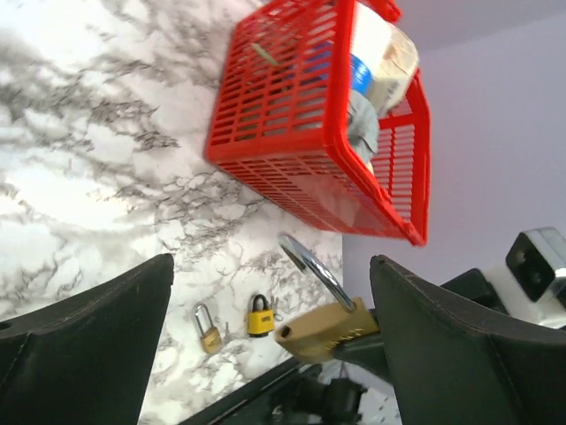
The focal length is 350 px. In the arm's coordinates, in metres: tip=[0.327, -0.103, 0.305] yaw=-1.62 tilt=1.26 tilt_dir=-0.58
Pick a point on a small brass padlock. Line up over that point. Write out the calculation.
Small brass padlock: at (210, 340)
Going straight down, the gripper lands at: (1, 255)
Error right in the picture ≈ 0.255 m
Error up in the picture ≈ -0.127 m
Picture right, in the arm's axes = (cos(yaw), sin(yaw)) = (cos(-1.62), sin(-1.62)) = (-0.049, -0.999)
Picture up, in the arm's axes = (-sin(yaw), cos(yaw)) = (0.999, -0.049)
Move = error right × picture right + error up × picture up = 0.255 × (-0.049, -0.999) + (-0.127) × (0.999, -0.049) = (-0.139, -0.249) m
Target = tip + move = (0.327, -0.103) + (-0.139, -0.249) = (0.188, -0.352) m
Distance to move = √((-0.139)² + (-0.249)²) = 0.285 m
Lined up already (within 0.02 m)? 0.285 ≥ 0.02, so no
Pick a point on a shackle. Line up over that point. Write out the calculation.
Shackle: at (303, 258)
Going straight down, the gripper lands at: (1, 255)
Error right in the picture ≈ 0.053 m
Error up in the picture ≈ 0.000 m
Picture right, in the arm's axes = (cos(yaw), sin(yaw)) = (cos(-1.62), sin(-1.62)) = (-0.049, -0.999)
Picture up, in the arm's axes = (-sin(yaw), cos(yaw)) = (0.999, -0.049)
Move = error right × picture right + error up × picture up = 0.053 × (-0.049, -0.999) + 0.000 × (0.999, -0.049) = (-0.003, -0.053) m
Target = tip + move = (0.327, -0.103) + (-0.003, -0.053) = (0.324, -0.156) m
Distance to move = √((-0.003)² + (-0.053)²) = 0.053 m
Lined up already (within 0.02 m)? 0.053 ≥ 0.02, so no
